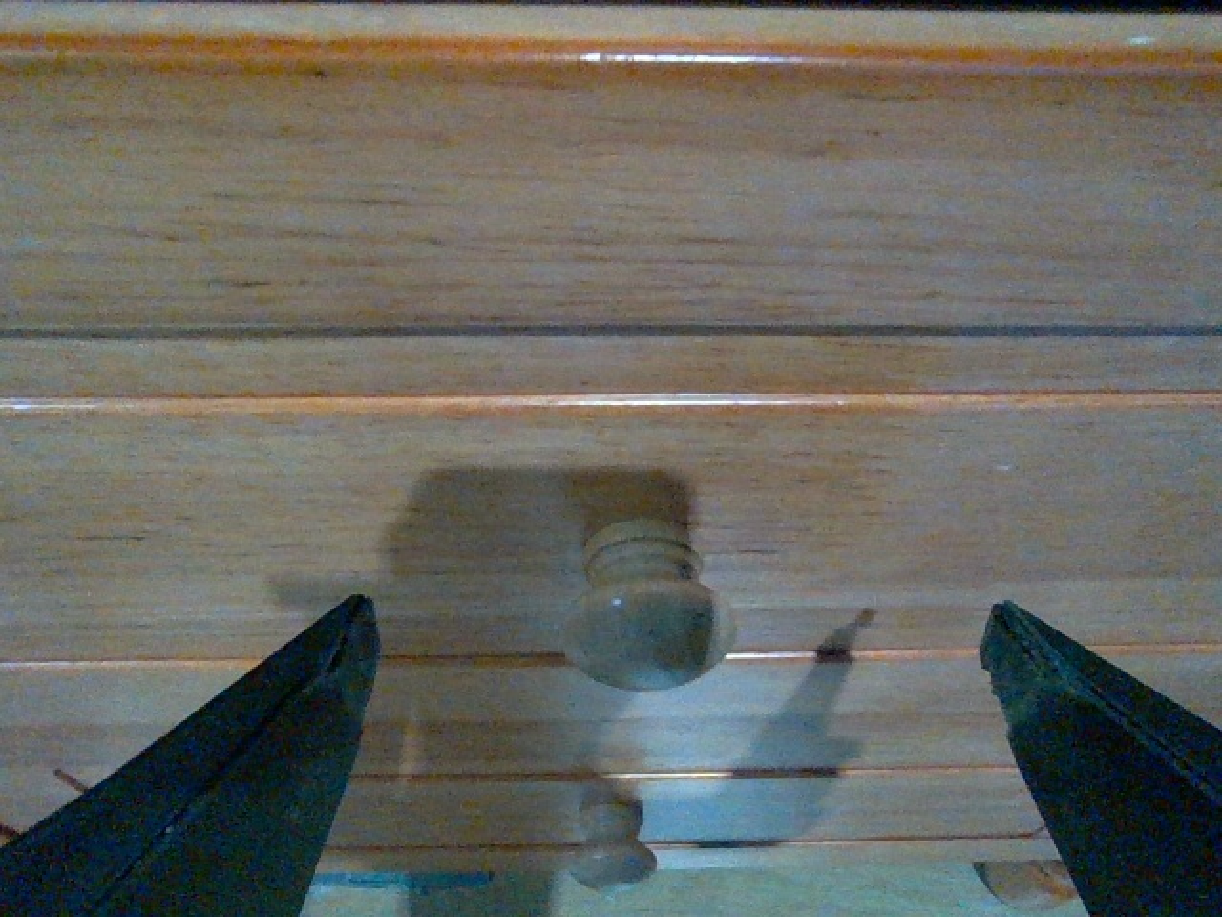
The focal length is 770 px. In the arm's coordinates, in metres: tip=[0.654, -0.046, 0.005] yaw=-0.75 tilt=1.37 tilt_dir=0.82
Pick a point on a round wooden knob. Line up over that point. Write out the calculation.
Round wooden knob: pixel (646, 629)
Where the gripper would land: (677, 630)
Offset right in the picture ≈ -0.004 m
Offset up in the picture ≈ 0.000 m
Picture right, in the arm's axes = (cos(yaw), sin(yaw)) = (cos(-0.75), sin(-0.75)) = (0.732, -0.682)
Picture up, in the arm's axes = (-sin(yaw), cos(yaw)) = (0.682, 0.732)
Move = offset right · picture right + offset up · picture up = -0.004 · (0.732, -0.682) + 0.000 · (0.682, 0.732) = (-0.003, 0.003) m
Target = tip + move = (0.654, -0.046) + (-0.003, 0.003) = (0.651, -0.043) m
Distance to move = √((-0.003)² + 0.003²) = 0.004 m
Lined up already (within 0.02 m)? 0.004 < 0.02, so yes
